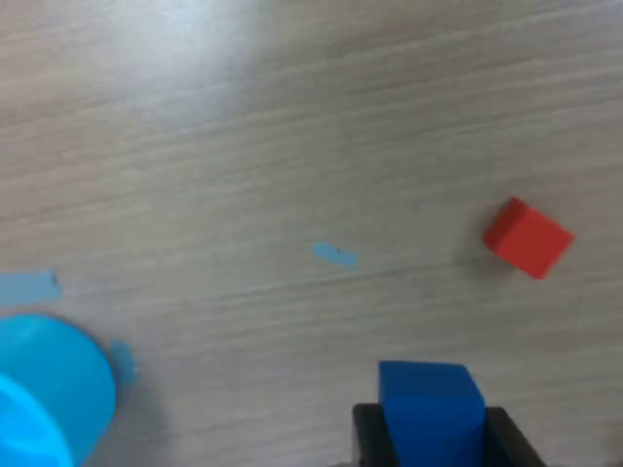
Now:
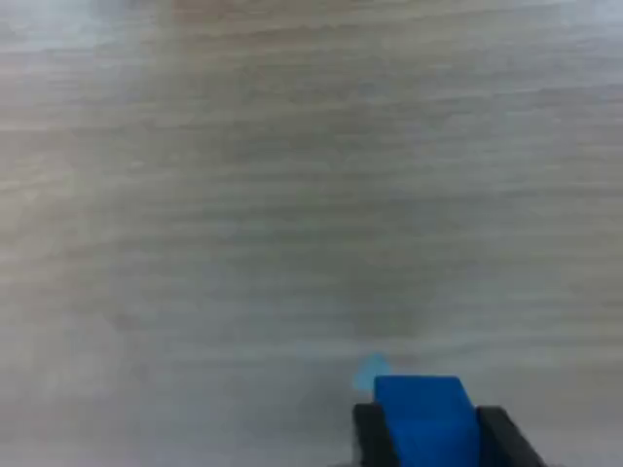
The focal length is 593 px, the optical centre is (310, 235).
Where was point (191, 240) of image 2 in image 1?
[539, 401]
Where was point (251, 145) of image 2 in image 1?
[580, 343]
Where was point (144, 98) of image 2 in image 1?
[513, 324]
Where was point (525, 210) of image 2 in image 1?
out of view
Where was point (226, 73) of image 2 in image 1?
[566, 305]
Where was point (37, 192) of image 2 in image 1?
hidden
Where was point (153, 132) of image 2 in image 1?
[518, 342]
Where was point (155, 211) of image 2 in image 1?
[516, 386]
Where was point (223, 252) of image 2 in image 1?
[559, 407]
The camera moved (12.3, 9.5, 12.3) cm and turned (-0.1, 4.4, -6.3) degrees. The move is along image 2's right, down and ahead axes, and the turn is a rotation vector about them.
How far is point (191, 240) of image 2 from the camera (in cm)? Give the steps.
In image 1: (539, 401)
Lens distortion: small
Without the rotation = (539, 401) rotated by (0.1, -4.4, 6.3) degrees = (469, 417)
Parallax in x = 469 − 191 = 278 px
Pixels from centre = 469 − 310 = 159 px
Depth = (focal length × move right − pixels from centre × move ahead) / parallax = (593 × 12.3 − 159 × 12.3) / 278 = (7293.9 − 1955.7) / 278 = 5338.2 / 278 = 19.2 cm
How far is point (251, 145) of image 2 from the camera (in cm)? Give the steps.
In image 1: (580, 343)
Lens distortion: small
Without the rotation = (580, 343) rotated by (0.1, -4.4, 6.3) degrees = (514, 364)
Parallax in x = 514 − 251 = 263 px
Pixels from centre = 514 − 310 = 204 px
Depth = (focal length × move right − pixels from centre × move ahead) / parallax = (593 × 12.3 − 204 × 12.3) / 263 = (7293.9 − 2509.2) / 263 = 4784.7 / 263 = 18.2 cm
